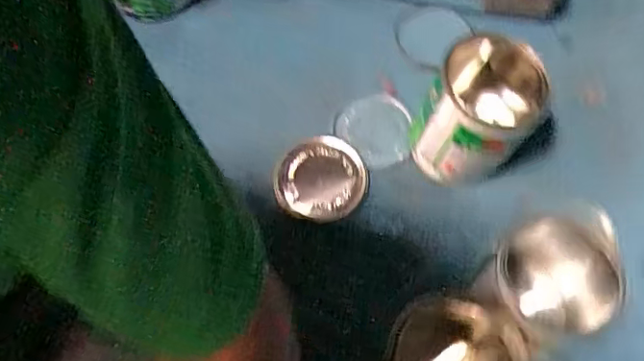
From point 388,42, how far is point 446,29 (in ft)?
0.382

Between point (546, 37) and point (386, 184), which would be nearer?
point (386, 184)

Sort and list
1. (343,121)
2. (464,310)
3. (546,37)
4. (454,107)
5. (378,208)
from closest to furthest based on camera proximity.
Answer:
(464,310) → (454,107) → (378,208) → (343,121) → (546,37)

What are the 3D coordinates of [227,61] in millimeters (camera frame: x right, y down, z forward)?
(-213, -267, 1277)

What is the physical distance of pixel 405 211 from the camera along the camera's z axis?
94.1 cm

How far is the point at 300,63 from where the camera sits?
1.196m

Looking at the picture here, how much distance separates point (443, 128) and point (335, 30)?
443 millimetres

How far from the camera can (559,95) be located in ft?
4.420

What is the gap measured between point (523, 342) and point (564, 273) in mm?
178

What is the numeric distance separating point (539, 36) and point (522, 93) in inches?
14.11

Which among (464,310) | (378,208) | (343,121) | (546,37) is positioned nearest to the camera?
(464,310)

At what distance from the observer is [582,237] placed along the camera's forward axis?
0.793 metres

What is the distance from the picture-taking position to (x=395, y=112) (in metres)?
1.022

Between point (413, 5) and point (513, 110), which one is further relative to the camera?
point (413, 5)

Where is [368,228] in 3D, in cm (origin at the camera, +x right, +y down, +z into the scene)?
(7.8, 8.1, 94.5)

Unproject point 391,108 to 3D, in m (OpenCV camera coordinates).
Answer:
(0.126, -0.131, 1.026)

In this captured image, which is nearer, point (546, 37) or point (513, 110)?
point (513, 110)

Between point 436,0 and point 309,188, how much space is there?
1.522 feet

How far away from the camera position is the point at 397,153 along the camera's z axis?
3.262ft

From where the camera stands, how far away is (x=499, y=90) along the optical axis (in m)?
0.966

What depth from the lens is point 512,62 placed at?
35.50 inches

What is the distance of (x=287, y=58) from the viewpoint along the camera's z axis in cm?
121.7

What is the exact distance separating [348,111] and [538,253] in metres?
0.430
